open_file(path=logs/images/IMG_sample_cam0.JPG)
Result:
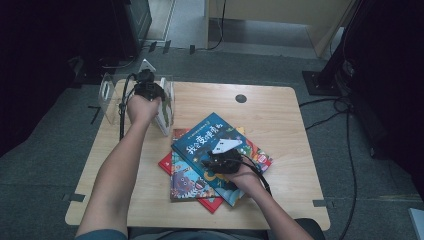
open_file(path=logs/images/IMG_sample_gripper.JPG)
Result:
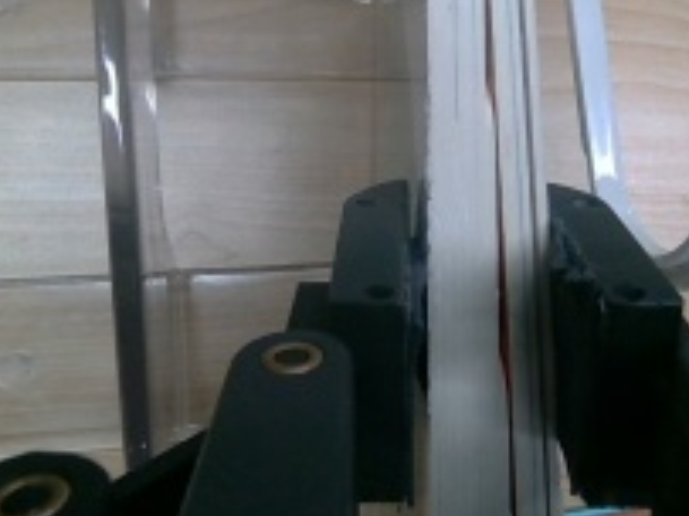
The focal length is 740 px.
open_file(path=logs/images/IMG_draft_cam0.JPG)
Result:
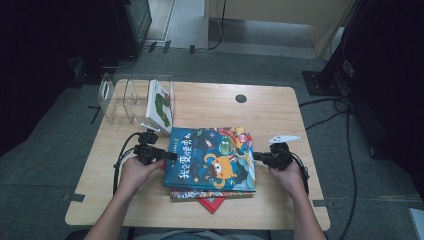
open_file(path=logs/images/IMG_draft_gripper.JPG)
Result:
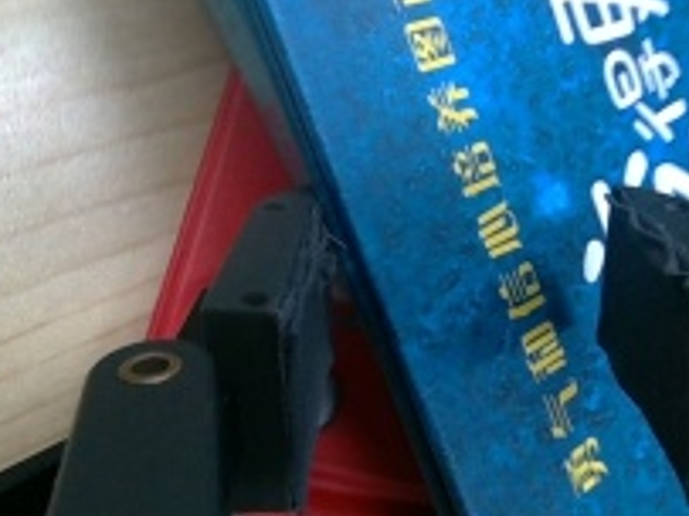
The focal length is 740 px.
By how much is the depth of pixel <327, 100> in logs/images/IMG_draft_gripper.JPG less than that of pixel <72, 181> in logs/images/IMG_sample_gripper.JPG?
0.111 m

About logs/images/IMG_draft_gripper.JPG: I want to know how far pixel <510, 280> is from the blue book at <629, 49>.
0.054 m

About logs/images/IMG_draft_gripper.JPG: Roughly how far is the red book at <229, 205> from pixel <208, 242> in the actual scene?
0.007 m

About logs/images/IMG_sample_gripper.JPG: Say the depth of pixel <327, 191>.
0.217 m

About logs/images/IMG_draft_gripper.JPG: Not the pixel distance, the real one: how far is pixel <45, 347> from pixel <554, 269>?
0.080 m

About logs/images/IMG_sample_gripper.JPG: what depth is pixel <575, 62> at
0.130 m

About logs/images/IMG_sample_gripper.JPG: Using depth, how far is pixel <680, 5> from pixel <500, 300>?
0.204 m

